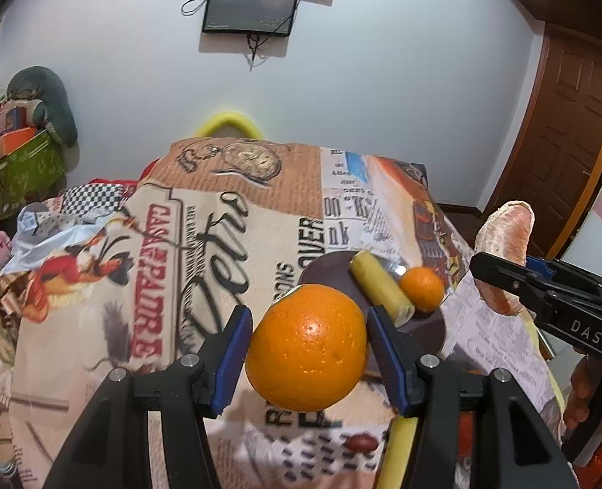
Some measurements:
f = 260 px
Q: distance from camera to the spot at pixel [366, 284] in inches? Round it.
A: 12 in
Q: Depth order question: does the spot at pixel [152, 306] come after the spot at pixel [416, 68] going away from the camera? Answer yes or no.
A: no
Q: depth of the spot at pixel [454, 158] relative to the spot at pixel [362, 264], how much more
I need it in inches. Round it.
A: 49 in
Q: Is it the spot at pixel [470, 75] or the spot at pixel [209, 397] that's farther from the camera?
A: the spot at pixel [470, 75]
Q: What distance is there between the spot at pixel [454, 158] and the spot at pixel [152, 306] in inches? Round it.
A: 77 in
